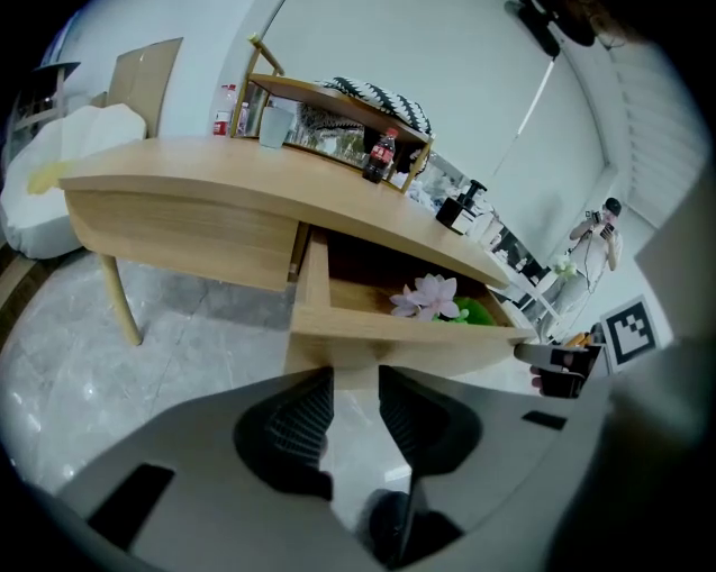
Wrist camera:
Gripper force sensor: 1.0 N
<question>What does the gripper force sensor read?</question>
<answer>1.0 N</answer>
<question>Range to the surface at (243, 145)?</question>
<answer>about 10.6 in</answer>
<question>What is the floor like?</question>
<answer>Shiny grey tiles</answer>
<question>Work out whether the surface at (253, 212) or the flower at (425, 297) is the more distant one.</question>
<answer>the flower at (425, 297)</answer>
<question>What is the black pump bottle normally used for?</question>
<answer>It is normally used for dispensing a liquid such as soap or lotion.</answer>
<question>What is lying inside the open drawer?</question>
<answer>It is a pale pink artificial-looking flower with green leaves.</answer>
